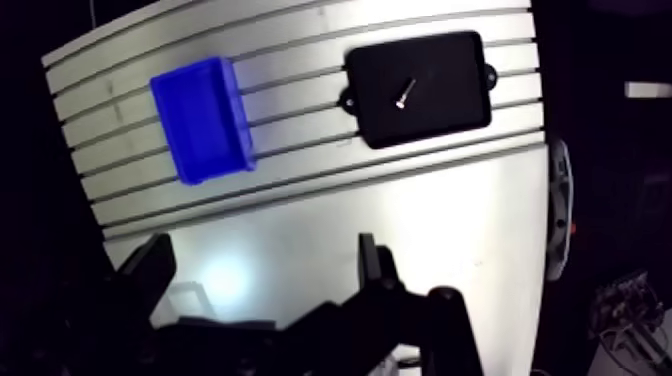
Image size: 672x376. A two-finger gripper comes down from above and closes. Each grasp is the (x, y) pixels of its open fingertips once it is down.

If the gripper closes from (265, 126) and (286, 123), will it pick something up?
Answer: No

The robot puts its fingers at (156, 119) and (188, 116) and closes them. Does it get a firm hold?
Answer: Yes

